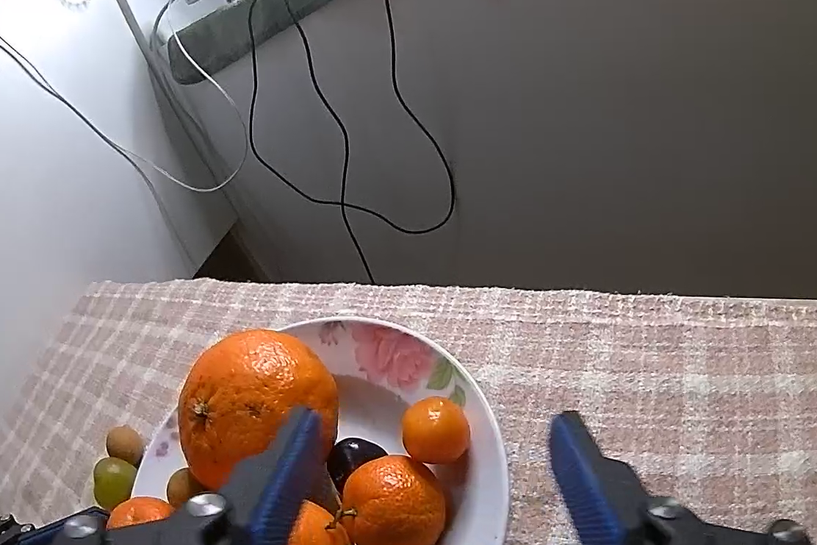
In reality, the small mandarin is 23 mm wide.
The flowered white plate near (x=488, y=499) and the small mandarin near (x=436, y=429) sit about 30 mm from each other.
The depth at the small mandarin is 145 mm.
